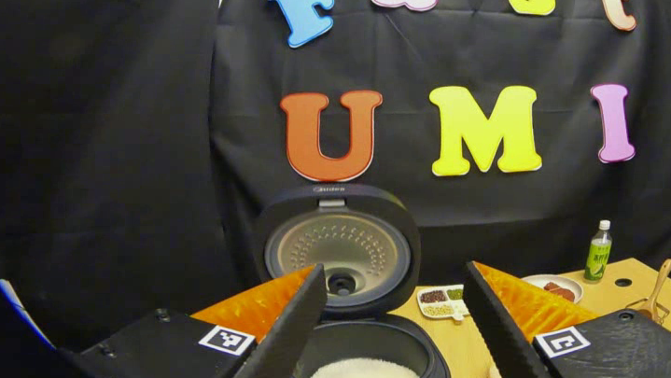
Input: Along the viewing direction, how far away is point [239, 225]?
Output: 96.9cm
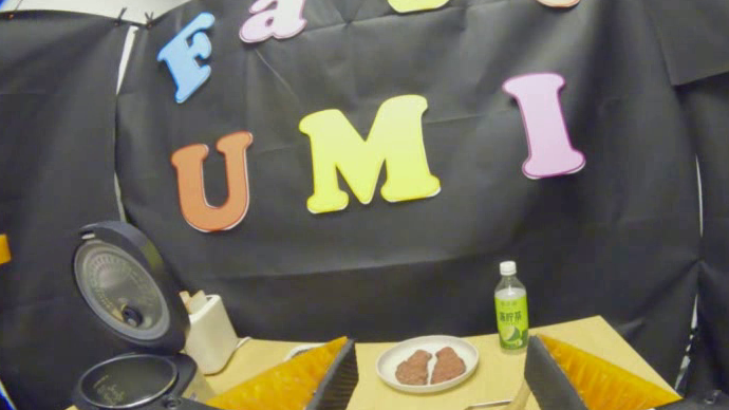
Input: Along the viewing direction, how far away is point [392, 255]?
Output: 82.0cm
